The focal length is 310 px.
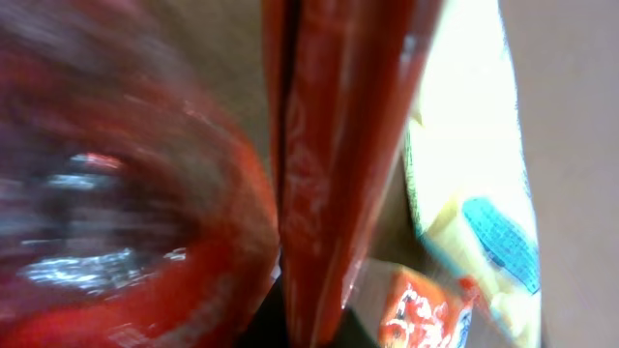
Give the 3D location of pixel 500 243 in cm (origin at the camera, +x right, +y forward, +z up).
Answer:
(10.6, 17.0, -3.8)

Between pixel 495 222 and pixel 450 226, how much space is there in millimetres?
30

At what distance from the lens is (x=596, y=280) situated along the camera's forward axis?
0.321 m

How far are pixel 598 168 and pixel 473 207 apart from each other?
191mm

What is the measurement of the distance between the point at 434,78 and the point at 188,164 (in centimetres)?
13.1

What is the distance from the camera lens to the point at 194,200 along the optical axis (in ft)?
0.324

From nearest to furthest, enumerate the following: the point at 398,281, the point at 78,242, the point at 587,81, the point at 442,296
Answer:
1. the point at 78,242
2. the point at 398,281
3. the point at 442,296
4. the point at 587,81

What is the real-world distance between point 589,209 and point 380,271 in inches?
11.06

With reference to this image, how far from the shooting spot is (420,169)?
172 mm

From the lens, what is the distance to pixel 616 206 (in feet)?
0.915

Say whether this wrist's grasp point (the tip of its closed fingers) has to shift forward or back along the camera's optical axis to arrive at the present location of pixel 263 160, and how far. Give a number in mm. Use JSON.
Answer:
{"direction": "forward", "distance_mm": 20}

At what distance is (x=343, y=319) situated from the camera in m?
0.065

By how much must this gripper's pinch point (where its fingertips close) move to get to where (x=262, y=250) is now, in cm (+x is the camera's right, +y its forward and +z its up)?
(-1.5, 1.6, 0.8)

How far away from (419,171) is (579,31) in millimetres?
193

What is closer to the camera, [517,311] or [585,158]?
[517,311]

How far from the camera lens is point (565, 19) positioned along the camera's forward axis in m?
0.237

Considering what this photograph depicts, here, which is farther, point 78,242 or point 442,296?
point 442,296

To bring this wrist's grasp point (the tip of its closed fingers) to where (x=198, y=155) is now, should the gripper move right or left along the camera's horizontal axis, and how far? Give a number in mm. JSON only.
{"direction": "left", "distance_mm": 34}

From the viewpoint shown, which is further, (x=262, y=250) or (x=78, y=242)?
(x=262, y=250)

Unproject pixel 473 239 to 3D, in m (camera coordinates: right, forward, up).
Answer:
(0.089, 0.166, -0.035)

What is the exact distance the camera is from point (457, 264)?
0.542 feet

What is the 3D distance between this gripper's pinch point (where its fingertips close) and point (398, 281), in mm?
54

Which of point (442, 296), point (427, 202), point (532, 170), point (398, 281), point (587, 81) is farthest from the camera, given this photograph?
point (532, 170)

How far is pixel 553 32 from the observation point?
0.244 m

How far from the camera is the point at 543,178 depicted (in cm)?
30.1

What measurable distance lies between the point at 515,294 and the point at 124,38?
20.0 centimetres

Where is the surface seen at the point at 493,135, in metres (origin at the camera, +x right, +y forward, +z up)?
(0.117, 0.195, 0.024)
